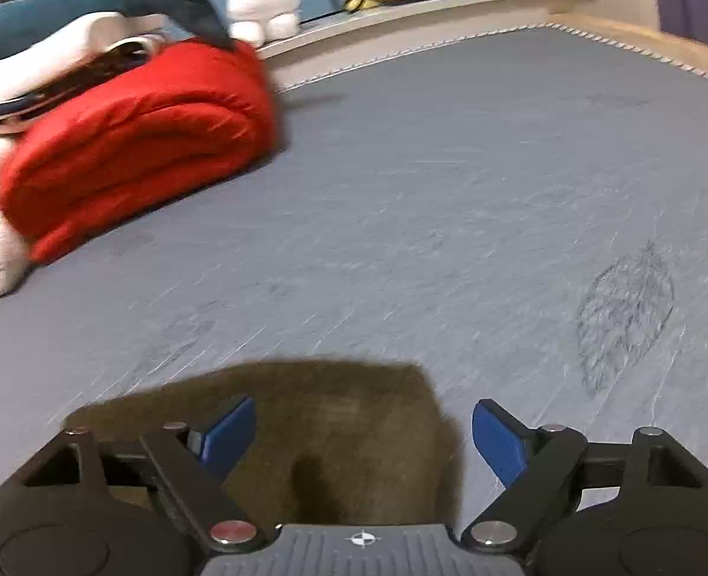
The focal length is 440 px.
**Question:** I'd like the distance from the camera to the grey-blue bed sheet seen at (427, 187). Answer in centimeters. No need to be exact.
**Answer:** approximately 49 centimeters

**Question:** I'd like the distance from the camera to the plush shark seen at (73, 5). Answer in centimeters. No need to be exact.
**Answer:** approximately 66 centimeters

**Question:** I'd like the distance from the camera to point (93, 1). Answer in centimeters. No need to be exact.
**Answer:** approximately 67 centimeters

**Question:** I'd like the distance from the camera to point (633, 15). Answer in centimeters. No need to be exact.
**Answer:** approximately 100 centimeters

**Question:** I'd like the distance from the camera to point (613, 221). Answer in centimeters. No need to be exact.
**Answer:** approximately 35 centimeters

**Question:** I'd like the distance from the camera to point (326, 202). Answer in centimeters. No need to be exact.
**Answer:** approximately 54 centimeters

